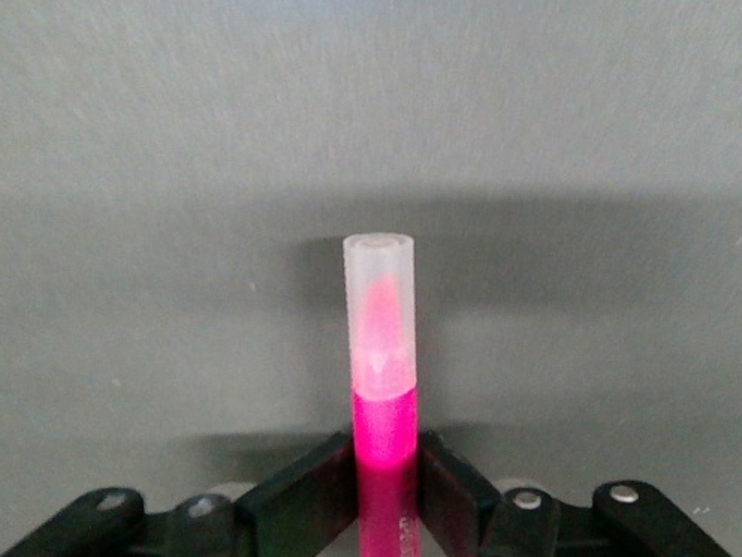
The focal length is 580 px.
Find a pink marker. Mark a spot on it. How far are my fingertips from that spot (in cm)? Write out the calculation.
Where the fingertips would meet: at (388, 478), depth ≈ 16.4 cm
Pink marker: at (379, 259), depth ≈ 12.0 cm
Forward = object depth − fingertip depth = 12.0 − 16.4 = -4.4 cm
Right of the fingertips ≈ 0.1 cm
Down from the fingertips ≈ -6.2 cm
Distance = √(forward² + right² + down²) = √((-4.4)² + 0.1² + (-6.2)²) = 7.6 cm
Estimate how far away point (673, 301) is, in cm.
15.0
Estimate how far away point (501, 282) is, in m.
0.146
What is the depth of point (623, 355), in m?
0.152
